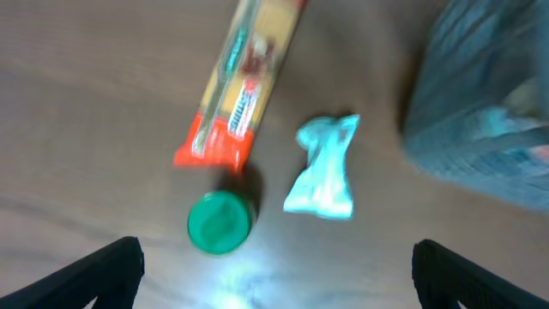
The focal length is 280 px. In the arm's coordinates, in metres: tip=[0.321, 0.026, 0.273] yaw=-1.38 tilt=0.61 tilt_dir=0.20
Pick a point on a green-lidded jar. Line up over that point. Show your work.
Green-lidded jar: pixel (221, 215)
Going straight down, the gripper lands at: (276, 213)
Gap right in the image ≈ -0.057 m
Gap up in the image ≈ 0.001 m
Image right, in the arm's axes = (cos(yaw), sin(yaw)) = (cos(-1.38), sin(-1.38)) = (0.190, -0.982)
Image up, in the arm's axes = (-sin(yaw), cos(yaw)) = (0.982, 0.190)
Move = gap right · image right + gap up · image up = -0.057 · (0.190, -0.982) + 0.001 · (0.982, 0.190) = (-0.010, 0.056) m
Goal = tip + move = (0.321, 0.026) + (-0.010, 0.056) = (0.311, 0.082) m
Length of the move = √((-0.010)² + 0.056²) = 0.057 m
Lined up before moving (within 0.02 m)? 0.057 ≥ 0.02, so no
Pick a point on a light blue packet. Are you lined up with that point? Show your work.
Light blue packet: pixel (319, 196)
Going straight down, the gripper lands at: (276, 213)
Gap right in the image ≈ 0.052 m
Gap up in the image ≈ 0.022 m
Image right, in the arm's axes = (cos(yaw), sin(yaw)) = (cos(-1.38), sin(-1.38)) = (0.190, -0.982)
Image up, in the arm's axes = (-sin(yaw), cos(yaw)) = (0.982, 0.190)
Move = gap right · image right + gap up · image up = 0.052 · (0.190, -0.982) + 0.022 · (0.982, 0.190) = (0.031, -0.047) m
Goal = tip + move = (0.321, 0.026) + (0.031, -0.047) = (0.352, -0.021) m
Length of the move = √(0.031² + (-0.047)²) = 0.056 m
Lined up (within 0.02 m)? 0.056 ≥ 0.02, so no
